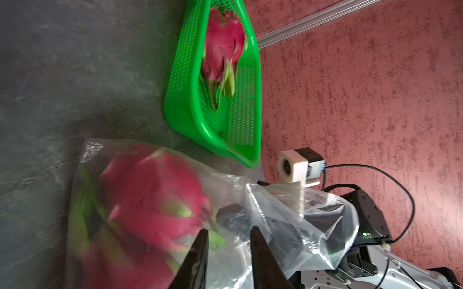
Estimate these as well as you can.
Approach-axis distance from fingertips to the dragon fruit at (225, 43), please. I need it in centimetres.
Roughly 30.2 centimetres ahead of the tips.

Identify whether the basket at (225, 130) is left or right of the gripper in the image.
Left, as far as I can tell.

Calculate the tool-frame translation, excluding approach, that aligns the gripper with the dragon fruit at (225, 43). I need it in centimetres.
Go 0.8 centimetres left and 10.8 centimetres up.

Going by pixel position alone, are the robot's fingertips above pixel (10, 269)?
Yes.

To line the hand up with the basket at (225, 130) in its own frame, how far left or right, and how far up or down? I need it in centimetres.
The gripper should go 1.1 centimetres left and 8.2 centimetres down.

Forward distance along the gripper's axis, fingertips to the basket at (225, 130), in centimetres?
Something like 34.4 centimetres.

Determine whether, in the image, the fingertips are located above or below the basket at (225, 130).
The fingertips appear below the basket at (225, 130) in the image.

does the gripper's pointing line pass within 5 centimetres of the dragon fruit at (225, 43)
No.

